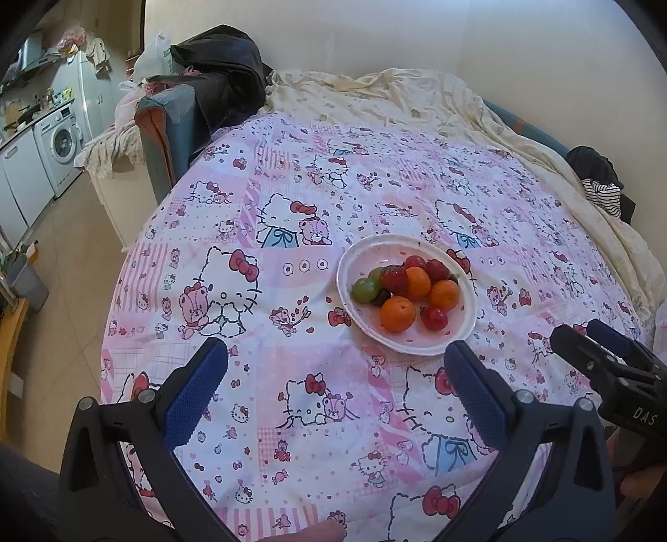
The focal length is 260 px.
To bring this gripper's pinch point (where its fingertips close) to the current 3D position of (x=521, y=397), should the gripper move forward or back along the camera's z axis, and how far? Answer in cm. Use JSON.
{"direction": "back", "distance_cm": 7.3}

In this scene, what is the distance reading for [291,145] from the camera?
581 millimetres

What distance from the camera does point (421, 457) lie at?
0.581 feet

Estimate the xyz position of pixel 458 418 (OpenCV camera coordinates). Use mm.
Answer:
(133, 163, 217)

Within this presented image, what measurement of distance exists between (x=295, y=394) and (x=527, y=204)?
29.96 inches

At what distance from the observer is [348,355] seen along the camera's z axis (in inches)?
10.26

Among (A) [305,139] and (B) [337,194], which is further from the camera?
(A) [305,139]

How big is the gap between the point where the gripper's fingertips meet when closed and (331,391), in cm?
14.0

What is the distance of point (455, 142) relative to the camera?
853 millimetres

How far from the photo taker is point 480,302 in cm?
34.3

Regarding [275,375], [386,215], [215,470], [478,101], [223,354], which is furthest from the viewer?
[478,101]

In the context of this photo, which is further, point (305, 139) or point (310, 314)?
point (305, 139)

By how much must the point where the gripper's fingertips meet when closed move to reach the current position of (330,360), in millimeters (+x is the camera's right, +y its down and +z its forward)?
(-4, 60, 121)

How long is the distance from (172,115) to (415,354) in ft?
1.79

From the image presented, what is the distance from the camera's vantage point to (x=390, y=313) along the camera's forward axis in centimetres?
28.8

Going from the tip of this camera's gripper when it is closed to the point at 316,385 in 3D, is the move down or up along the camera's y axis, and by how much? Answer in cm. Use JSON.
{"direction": "down", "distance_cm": 8.2}

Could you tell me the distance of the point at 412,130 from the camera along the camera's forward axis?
2.865ft

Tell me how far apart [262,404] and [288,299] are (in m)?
0.13

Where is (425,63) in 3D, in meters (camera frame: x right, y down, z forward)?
(0.587, -1.316, 1.195)

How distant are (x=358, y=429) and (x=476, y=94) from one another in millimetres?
1725

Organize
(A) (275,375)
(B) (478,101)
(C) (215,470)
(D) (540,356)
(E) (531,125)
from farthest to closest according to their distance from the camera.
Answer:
(B) (478,101) → (E) (531,125) → (D) (540,356) → (A) (275,375) → (C) (215,470)

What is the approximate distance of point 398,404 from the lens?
0.24 metres

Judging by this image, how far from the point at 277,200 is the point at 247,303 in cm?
20.3

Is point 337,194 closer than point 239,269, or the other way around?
point 239,269

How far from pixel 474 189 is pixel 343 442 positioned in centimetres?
61.8

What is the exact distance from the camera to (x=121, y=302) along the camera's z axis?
0.24 m

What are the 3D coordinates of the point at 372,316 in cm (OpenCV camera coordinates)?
(4.6, 6.0, 30.9)
